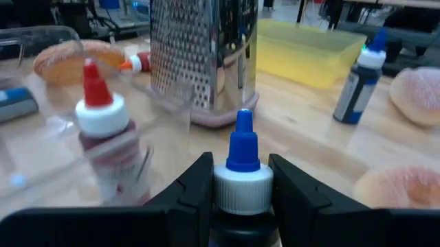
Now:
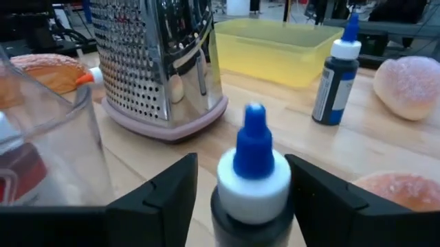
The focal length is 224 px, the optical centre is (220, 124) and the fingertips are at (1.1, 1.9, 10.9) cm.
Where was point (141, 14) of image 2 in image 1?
[200, 15]
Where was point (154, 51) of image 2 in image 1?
[207, 48]
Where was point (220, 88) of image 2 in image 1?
[254, 83]
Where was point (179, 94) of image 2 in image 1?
[221, 86]
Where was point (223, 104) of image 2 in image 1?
[256, 98]
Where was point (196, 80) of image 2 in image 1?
[236, 75]
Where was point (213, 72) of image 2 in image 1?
[250, 69]
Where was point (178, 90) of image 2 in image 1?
[220, 83]
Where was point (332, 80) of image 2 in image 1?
[356, 85]
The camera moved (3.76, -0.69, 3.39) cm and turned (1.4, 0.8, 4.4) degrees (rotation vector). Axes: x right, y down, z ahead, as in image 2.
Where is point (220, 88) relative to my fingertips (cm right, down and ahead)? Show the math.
In image 1: (254, 83)
Lens distortion: small
With the camera's turn undone = (254, 83) rotated by (-1.4, -0.8, -4.4) degrees = (248, 86)
Disparity in x = 248 - 220 = 28 px
Pixels from centre = 248 - 220 = 28 px
Depth = (focal length * move right - pixels from centre * move ahead) / disparity = (224 * 3.76 - 28 * 3.39) / 28 = (842.24 - 94.92) / 28 = 747.32 / 28 = 26.7 cm
Right of the camera = (x - centre x) * depth / focal length = (220 - 220) * 26.7 / 224 = 0.0 cm
Down from the camera = (y - centre y) * depth / focal length = (88 - 124) * 26.7 / 224 = -4.3 cm
From the fingertips = (right, down, depth) - fingertips = (0.0, -4.3, 26.7) - (1.1, 1.9, 10.9) = (-1.1, -6.2, 15.8) cm
Between the fingers? no
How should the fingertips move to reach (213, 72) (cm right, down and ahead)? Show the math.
In image 1: (250, 69)
Lens distortion: small
With the camera's turn undone = (250, 69) rotated by (-1.4, -0.8, -4.4) degrees = (243, 73)
Disparity in x = 243 - 213 = 30 px
Pixels from centre = 243 - 220 = 23 px
Depth = (focal length * move right - pixels from centre * move ahead) / disparity = (224 * 3.76 - 23 * 3.39) / 30 = (842.24 - 77.97) / 30 = 764.27 / 30 = 25.5 cm
Right of the camera = (x - centre x) * depth / focal length = (213 - 220) * 25.5 / 224 = -0.8 cm
Down from the camera = (y - centre y) * depth / focal length = (72 - 124) * 25.5 / 224 = -5.9 cm
From the fingertips = (right, down, depth) - fingertips = (-0.8, -5.9, 25.5) - (1.1, 1.9, 10.9) = (-1.9, -7.8, 14.6) cm
Between the fingers? no
